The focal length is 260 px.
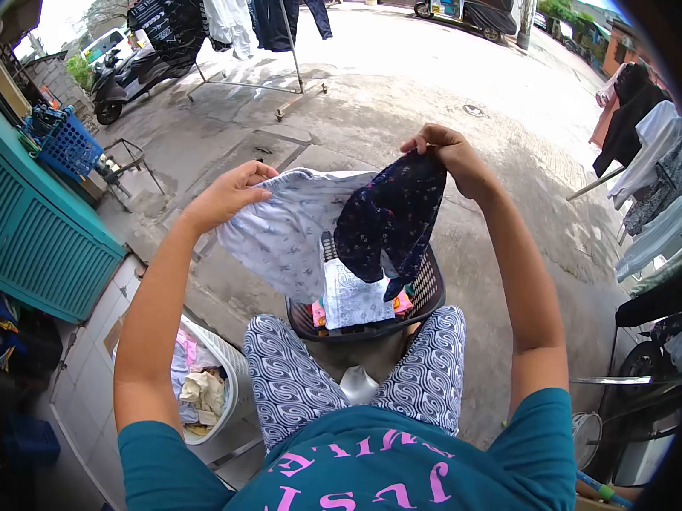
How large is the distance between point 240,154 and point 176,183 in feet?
1.593

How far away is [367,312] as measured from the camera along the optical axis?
812 mm

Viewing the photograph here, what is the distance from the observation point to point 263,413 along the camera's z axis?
0.447m

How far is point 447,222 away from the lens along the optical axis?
1277mm

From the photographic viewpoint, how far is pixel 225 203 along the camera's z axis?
0.290 m

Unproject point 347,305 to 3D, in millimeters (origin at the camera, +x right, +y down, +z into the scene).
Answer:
(22, 160, 828)

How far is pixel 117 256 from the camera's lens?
3.677 ft

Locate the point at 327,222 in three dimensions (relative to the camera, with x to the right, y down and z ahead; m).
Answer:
(-0.022, -0.052, 0.414)

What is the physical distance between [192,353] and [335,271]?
20.39 inches

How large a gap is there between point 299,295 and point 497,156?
1.761 meters

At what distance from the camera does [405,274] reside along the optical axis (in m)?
0.559

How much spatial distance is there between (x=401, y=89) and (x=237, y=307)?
7.155 feet

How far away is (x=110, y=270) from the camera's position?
110.7 cm

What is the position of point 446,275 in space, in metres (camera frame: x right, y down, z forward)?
(0.494, 0.086, 1.150)

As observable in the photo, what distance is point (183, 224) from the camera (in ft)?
0.858

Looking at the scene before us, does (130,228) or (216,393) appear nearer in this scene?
(216,393)

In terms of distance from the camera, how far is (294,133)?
1626 millimetres

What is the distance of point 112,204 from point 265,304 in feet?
4.635

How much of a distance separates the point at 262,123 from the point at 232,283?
1.306 m

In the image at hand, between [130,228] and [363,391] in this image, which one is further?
[130,228]
